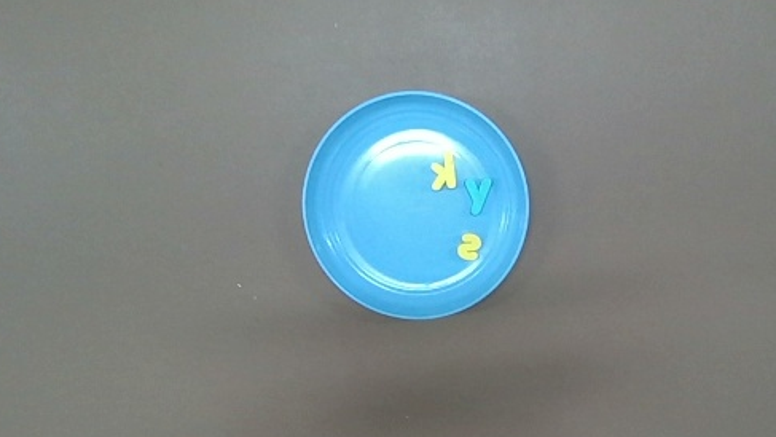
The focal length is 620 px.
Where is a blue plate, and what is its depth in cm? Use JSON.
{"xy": [416, 209], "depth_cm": 55.6}
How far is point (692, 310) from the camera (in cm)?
59.5
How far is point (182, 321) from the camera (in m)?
0.58
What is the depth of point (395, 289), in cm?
56.9
